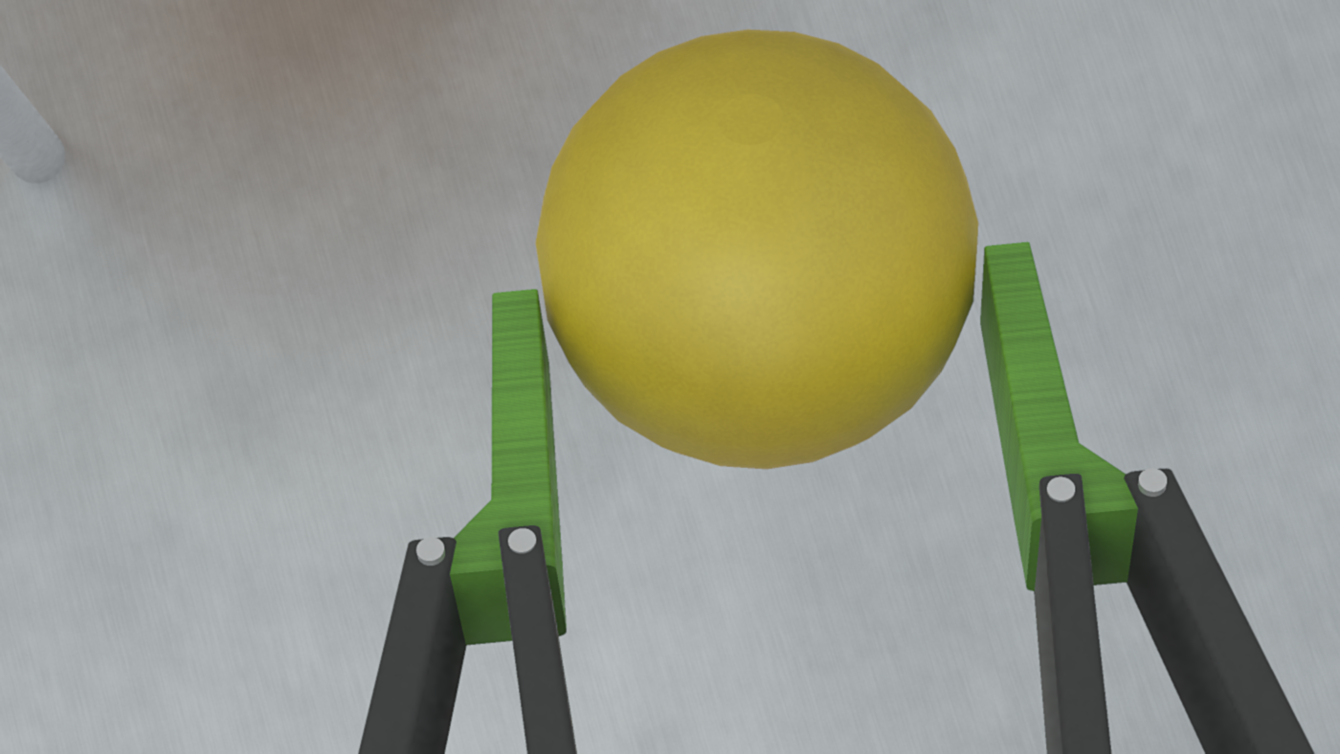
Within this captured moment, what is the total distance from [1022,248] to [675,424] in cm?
6.8

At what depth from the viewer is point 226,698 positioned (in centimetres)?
138.8

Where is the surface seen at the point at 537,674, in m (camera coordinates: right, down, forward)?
(-0.021, 0.047, 0.459)

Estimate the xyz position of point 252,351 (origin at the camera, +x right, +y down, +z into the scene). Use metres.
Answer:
(-0.205, -0.012, 1.424)

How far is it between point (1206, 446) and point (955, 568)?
0.14m

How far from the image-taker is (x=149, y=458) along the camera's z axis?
1.41m

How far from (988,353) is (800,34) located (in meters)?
0.07

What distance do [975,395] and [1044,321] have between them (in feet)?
3.01

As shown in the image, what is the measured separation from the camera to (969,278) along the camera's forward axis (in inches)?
19.83

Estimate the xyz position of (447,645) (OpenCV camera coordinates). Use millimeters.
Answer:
(-37, 44, 477)

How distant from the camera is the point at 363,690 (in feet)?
4.55

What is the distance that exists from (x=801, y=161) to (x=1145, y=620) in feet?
0.32

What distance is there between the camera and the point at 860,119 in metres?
0.49

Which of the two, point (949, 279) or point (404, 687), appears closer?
point (404, 687)

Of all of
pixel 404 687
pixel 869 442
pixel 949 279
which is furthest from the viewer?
pixel 869 442

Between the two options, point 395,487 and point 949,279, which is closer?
point 949,279

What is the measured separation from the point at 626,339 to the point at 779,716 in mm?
907

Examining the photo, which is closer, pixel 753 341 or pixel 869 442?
pixel 753 341

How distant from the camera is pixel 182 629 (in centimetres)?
139.6

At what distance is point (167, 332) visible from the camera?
4.682 feet

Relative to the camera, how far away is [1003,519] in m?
1.40

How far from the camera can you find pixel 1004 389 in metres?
0.50

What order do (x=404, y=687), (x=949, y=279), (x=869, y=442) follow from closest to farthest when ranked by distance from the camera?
1. (x=404, y=687)
2. (x=949, y=279)
3. (x=869, y=442)
